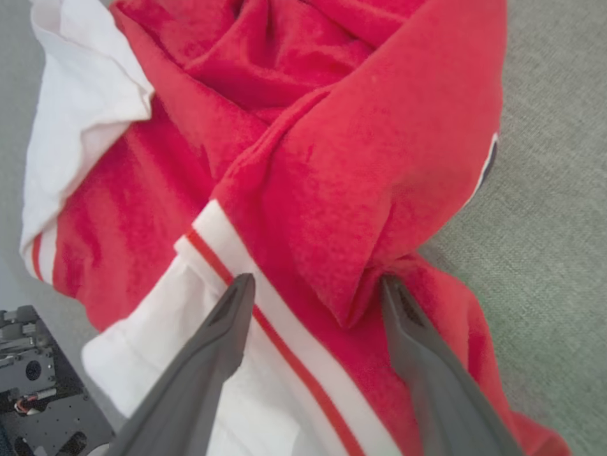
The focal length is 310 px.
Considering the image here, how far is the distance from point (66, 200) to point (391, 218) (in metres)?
0.145

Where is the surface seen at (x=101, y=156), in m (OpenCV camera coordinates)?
(-0.089, -0.032, 0.141)

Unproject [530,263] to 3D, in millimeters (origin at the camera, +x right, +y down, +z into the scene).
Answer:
(84, 13, 115)

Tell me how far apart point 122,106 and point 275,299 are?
0.100 m

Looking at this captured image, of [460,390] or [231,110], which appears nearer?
[460,390]

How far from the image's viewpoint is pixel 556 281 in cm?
11.2

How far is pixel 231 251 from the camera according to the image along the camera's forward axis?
0.320ft

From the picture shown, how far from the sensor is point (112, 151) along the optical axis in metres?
0.144

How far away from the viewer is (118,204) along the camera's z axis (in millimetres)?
141

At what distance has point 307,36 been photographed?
11.8cm

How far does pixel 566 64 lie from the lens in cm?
12.8

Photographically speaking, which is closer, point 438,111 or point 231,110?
point 438,111

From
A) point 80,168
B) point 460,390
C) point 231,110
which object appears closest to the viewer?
point 460,390

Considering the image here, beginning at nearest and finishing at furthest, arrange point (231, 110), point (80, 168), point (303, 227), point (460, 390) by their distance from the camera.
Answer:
point (460, 390) → point (303, 227) → point (231, 110) → point (80, 168)

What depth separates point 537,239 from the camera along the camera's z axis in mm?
116

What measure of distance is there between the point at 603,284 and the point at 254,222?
0.125 m

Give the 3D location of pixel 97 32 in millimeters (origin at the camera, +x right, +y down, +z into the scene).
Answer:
(-89, -84, 136)

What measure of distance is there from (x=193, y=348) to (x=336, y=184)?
0.174ft

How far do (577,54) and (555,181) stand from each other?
60 millimetres

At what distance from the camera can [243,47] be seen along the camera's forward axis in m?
0.115

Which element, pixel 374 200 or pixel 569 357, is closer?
pixel 374 200

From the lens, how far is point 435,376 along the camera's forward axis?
0.071m

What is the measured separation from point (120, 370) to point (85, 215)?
0.282 feet
